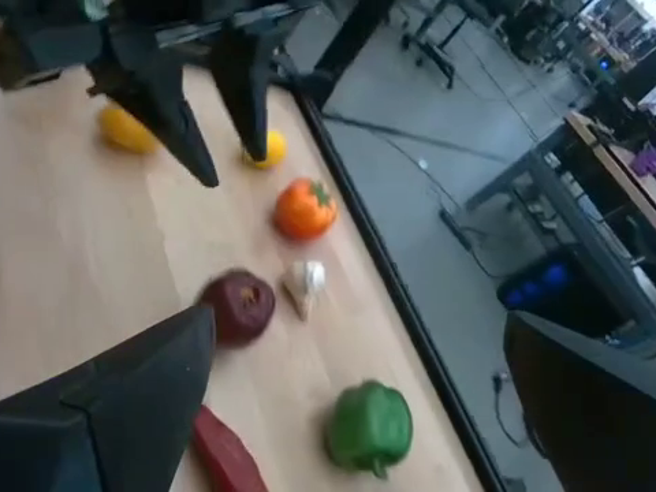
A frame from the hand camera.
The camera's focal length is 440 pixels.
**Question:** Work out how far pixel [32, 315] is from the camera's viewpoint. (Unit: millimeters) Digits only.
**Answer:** 355

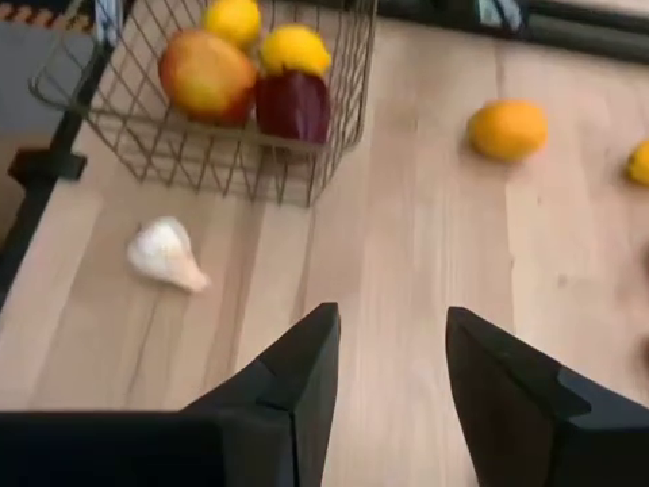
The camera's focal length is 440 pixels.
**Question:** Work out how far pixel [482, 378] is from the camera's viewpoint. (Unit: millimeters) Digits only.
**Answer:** 80

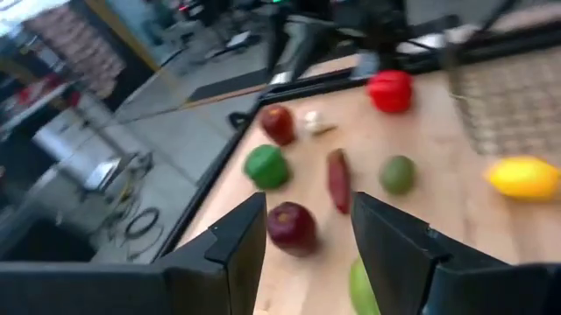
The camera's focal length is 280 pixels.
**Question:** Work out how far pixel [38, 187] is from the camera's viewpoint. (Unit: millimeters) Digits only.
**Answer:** 2586

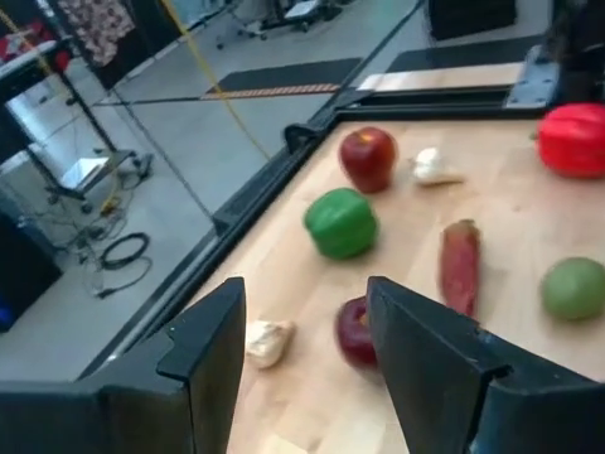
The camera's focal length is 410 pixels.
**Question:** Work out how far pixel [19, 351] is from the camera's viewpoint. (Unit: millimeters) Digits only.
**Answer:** 1904

